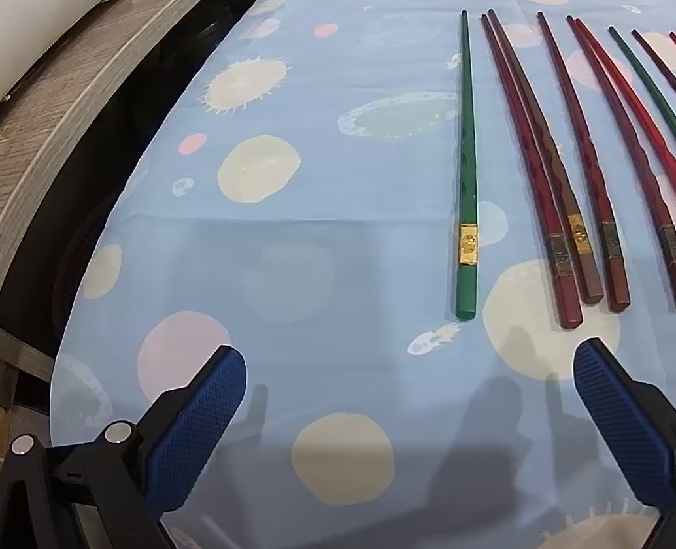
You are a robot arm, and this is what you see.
**Which is farther out, pixel column 565, row 464 or pixel column 391, row 263?**
Pixel column 391, row 263 is the more distant one.

**Pixel column 429, row 427 is how far from pixel column 569, row 19, in inches?**
Straight line: 11.5 inches.

**Distance of pixel column 547, row 448 from the lens, in inches?**
About 4.5 inches.

**Report the point-to-point distance between pixel column 547, row 448 and pixel column 274, row 457. (Unit: inches)**
Looks like 3.7 inches.

**Pixel column 79, row 229 and pixel column 565, row 464: distance, in inches?**
Close to 23.4 inches.

**Is pixel column 79, row 229 nearer to the camera than pixel column 274, row 457, or the other way round?**
Should be pixel column 274, row 457.

**Distance of pixel column 569, row 19 from camera < 4 inches?**
nope

